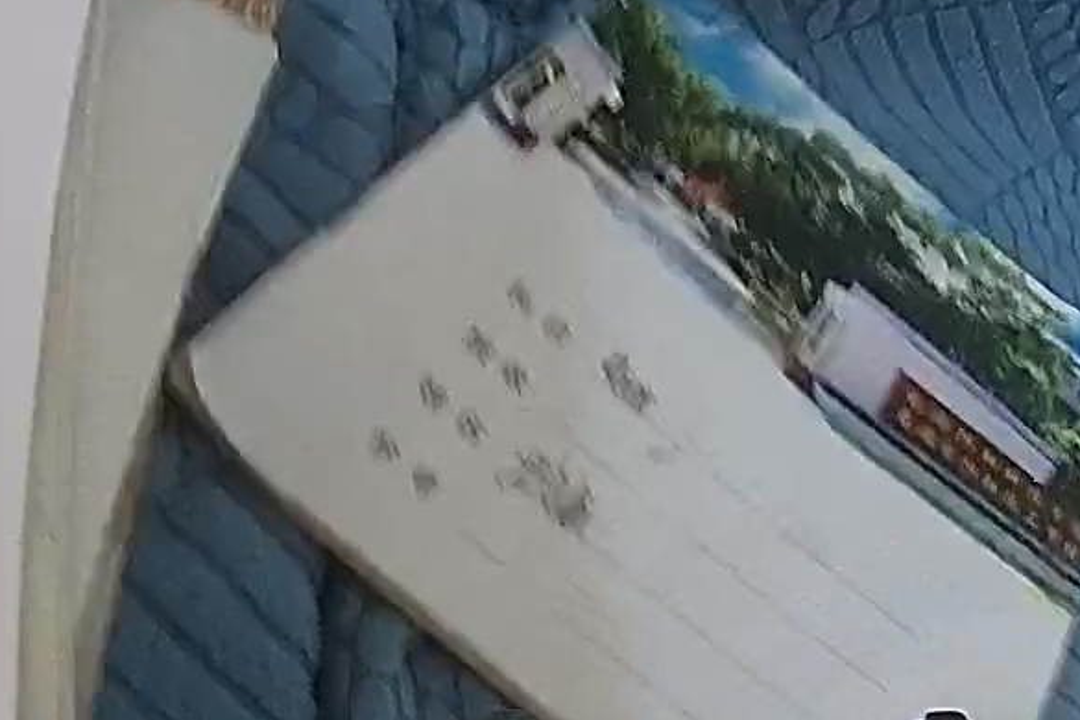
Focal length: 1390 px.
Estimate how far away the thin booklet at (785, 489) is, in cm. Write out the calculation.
True size ~ 17.4 cm
Edges: (401, 166), (1042, 704)
Size in the image = sqrt((1042 - 401)**2 + (704 - 166)**2) = 837 px
Depth = focal length * true size / size in the image = 1390 * 17.4 / 837 = 28.9 cm
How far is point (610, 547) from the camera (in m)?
0.252
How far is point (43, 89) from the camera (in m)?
0.182
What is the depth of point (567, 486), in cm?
25.4
